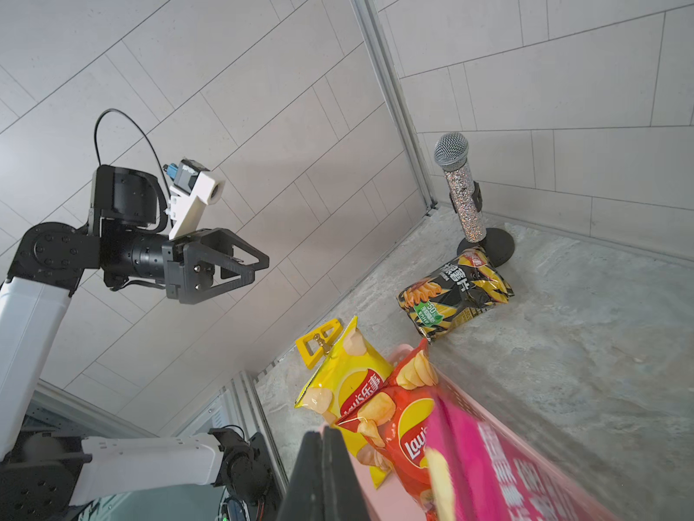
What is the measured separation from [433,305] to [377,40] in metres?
0.56

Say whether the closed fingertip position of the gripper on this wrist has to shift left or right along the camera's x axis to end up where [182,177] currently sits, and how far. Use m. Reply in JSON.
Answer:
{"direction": "left", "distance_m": 0.180}

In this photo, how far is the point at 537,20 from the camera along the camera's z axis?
462 millimetres

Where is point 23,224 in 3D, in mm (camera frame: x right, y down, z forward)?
(-590, -62, 483)

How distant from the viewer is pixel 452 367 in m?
0.55

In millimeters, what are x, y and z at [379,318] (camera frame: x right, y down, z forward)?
(75, 133, 714)

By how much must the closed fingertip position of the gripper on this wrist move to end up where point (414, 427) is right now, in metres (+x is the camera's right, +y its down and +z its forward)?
(0.092, 0.145, 0.281)

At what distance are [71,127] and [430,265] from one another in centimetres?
77.3

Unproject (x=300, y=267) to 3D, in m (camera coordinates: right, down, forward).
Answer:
(-0.131, 0.020, 0.784)

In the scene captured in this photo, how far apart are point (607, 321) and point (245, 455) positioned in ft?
2.10

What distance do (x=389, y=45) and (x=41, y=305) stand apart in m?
0.76

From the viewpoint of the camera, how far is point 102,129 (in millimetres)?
504

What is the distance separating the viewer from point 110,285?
1.171 feet

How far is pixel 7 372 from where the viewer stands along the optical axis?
0.888 ft

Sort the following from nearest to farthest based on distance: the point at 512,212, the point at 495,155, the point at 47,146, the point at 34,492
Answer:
1. the point at 34,492
2. the point at 47,146
3. the point at 495,155
4. the point at 512,212

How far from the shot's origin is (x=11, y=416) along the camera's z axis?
0.27 m

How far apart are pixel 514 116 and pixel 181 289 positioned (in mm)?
618

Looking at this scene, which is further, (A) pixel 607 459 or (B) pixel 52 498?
(A) pixel 607 459

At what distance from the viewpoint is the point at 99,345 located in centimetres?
60.7

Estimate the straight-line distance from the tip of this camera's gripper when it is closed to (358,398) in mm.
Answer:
359

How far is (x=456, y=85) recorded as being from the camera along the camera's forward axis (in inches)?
24.41

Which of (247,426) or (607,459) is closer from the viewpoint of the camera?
(607,459)

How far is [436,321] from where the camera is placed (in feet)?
1.82

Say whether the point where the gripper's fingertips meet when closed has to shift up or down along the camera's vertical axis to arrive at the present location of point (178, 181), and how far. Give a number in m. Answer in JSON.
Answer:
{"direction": "up", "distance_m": 0.138}

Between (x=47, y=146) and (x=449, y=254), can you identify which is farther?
(x=449, y=254)

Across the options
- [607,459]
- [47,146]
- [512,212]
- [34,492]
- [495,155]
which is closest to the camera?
[34,492]

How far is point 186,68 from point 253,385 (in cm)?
69.4
